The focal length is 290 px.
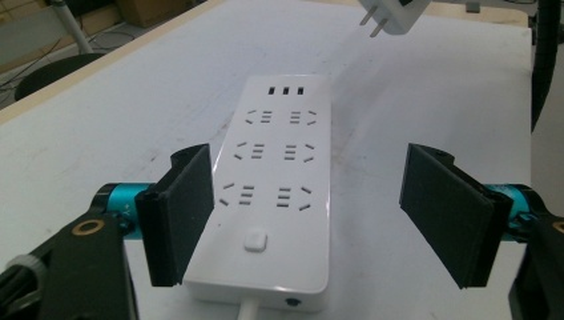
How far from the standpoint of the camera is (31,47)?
1395mm

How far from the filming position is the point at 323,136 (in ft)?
0.755

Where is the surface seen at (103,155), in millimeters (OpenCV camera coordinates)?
(-174, -5, 279)

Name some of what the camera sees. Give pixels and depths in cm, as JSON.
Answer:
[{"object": "white plastic power strip", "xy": [277, 180], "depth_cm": 20.3}]

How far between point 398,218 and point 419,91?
0.170 metres

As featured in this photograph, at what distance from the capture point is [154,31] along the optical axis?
486mm

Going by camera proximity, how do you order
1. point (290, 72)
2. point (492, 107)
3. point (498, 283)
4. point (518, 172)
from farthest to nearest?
point (290, 72) > point (492, 107) > point (518, 172) > point (498, 283)

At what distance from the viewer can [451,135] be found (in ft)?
0.862

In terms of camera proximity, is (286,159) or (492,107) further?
(492,107)

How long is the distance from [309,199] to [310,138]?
0.195 ft

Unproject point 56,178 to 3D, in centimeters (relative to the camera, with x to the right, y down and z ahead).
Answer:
(-20.8, 1.7, 26.3)

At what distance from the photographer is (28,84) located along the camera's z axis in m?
0.849

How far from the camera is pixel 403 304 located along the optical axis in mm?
169

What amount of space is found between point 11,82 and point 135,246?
2202 millimetres

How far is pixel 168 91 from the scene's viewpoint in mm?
350

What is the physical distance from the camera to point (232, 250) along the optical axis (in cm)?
16.9

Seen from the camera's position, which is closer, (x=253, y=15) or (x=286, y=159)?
(x=286, y=159)

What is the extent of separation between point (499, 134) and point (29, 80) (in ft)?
3.794
